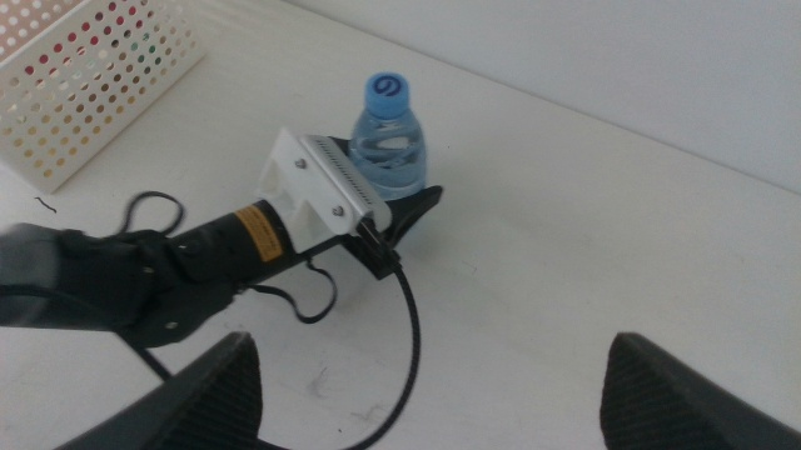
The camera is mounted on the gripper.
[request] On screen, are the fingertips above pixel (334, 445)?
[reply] Yes.
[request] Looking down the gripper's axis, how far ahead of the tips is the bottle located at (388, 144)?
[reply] Around 28.4 centimeters forward.
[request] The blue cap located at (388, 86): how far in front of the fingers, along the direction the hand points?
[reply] 27.7 centimeters more.
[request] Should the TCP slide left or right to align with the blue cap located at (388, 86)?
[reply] My answer: left.
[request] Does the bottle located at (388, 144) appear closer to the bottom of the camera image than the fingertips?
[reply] No.
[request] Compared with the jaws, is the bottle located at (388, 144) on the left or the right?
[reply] The bottle located at (388, 144)? left.
